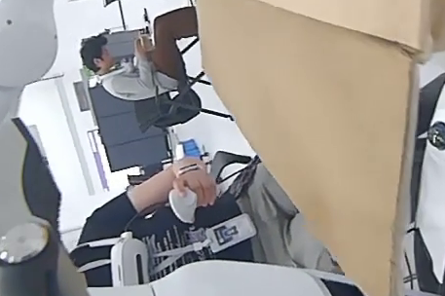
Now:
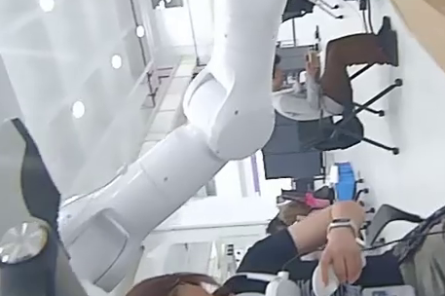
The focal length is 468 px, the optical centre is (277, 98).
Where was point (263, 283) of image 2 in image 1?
[107, 248]
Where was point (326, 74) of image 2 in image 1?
[157, 50]
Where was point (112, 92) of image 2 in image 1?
out of view
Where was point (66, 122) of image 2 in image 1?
out of view
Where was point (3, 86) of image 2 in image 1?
out of view
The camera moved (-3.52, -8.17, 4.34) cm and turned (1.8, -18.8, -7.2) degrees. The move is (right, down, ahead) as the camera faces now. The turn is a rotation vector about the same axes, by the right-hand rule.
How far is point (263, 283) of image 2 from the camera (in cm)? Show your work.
In image 1: (107, 248)
Lens distortion: small
Without the rotation = (107, 248) rotated by (-1.8, 18.8, 7.2) degrees = (249, 242)
Shift in y = 242 - 283 = -41 px
Pixels from centre = 242 - 98 = 144 px
Depth = (focal length * move down - pixels from centre * move ahead) / shift = (468 * (-8.17) - 144 * 4.34) / (-41) = (-3823.56 - 624.96) / (-41) = -4448.52 / (-41) = 108.5 cm
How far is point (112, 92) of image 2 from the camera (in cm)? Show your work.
In image 1: out of view, so can't triangulate
Depth by eye ≈ 681.5 cm
